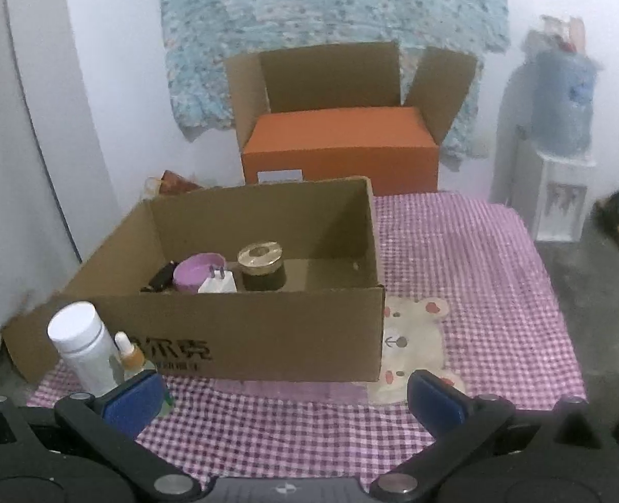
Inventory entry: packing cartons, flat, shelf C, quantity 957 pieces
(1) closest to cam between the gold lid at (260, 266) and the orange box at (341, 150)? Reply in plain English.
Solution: The gold lid, it seems.
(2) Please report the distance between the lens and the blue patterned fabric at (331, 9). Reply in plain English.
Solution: Depth: 1164 mm.
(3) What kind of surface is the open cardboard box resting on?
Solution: A checked cloth
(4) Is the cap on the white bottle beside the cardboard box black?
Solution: No, the cap is white.
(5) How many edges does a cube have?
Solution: 12 edges
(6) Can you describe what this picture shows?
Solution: A gripper reaches toward a table with an open cardboard box holding a few small items, a white bottle and a dropper bottle beside it, and an orange box behind.
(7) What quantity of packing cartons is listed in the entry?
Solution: 957 pieces
